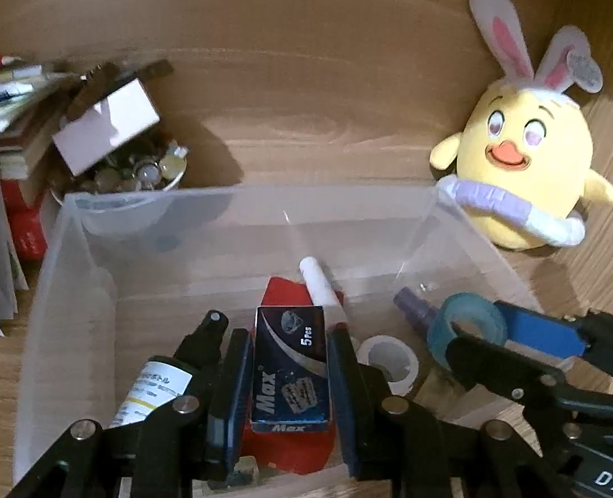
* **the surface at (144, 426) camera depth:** 6.4cm
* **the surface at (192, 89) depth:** 25.9cm
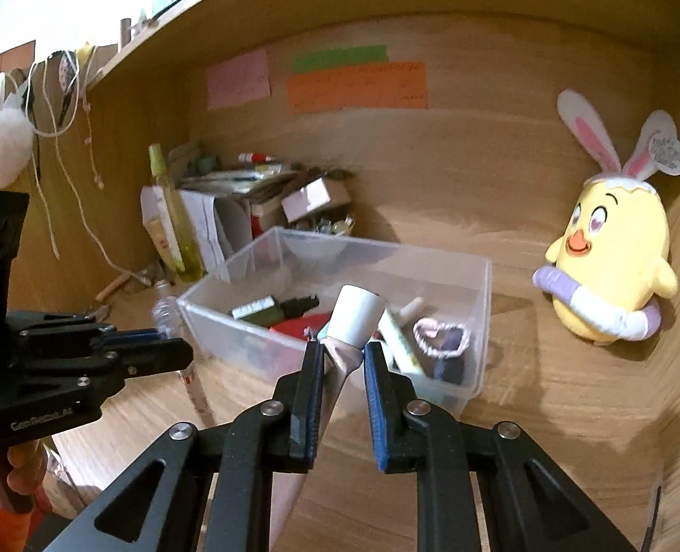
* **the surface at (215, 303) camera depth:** 28.1cm
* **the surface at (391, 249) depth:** 30.1cm
